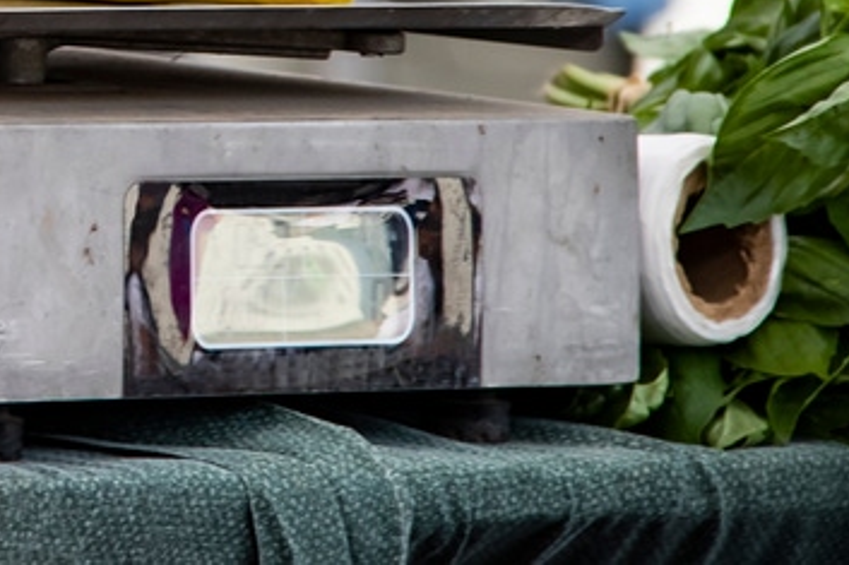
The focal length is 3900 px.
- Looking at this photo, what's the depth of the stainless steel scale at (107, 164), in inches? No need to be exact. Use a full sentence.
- From where the picture was taken, the stainless steel scale at (107, 164) is about 49 inches away.
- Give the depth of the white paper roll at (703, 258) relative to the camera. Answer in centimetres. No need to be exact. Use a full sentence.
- Measured from the camera, the white paper roll at (703, 258) is 144 centimetres away.
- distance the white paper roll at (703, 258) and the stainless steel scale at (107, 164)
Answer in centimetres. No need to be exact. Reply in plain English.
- Straight-line distance, the white paper roll at (703, 258) to the stainless steel scale at (107, 164): 30 centimetres.
